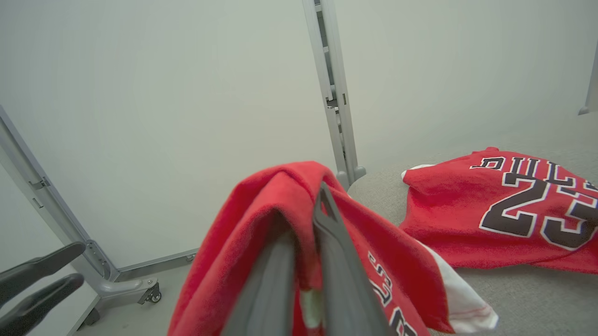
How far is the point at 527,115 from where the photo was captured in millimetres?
776

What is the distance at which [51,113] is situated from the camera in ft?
2.10

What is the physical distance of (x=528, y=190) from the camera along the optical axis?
22.4cm

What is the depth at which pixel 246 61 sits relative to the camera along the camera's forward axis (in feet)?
2.15

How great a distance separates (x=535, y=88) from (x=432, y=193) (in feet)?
2.72

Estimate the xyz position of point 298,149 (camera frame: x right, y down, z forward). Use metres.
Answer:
(-0.002, -0.058, 0.763)

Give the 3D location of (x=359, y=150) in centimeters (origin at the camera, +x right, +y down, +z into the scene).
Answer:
(20.4, -5.5, 78.2)

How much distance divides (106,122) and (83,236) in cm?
44.1

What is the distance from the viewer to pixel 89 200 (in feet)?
2.46

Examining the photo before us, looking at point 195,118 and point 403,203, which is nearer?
point 403,203

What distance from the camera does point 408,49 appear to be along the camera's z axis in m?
0.67

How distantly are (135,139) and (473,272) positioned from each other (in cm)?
85.4

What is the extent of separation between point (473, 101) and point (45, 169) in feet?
4.64

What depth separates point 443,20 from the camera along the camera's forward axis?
64.9 centimetres

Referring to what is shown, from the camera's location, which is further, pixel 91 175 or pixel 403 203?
pixel 91 175

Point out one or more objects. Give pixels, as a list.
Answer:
- shorts (243,243)

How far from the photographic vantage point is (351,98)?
2.351ft

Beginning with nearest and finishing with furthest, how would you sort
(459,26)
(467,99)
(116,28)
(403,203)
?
(403,203) → (116,28) → (459,26) → (467,99)
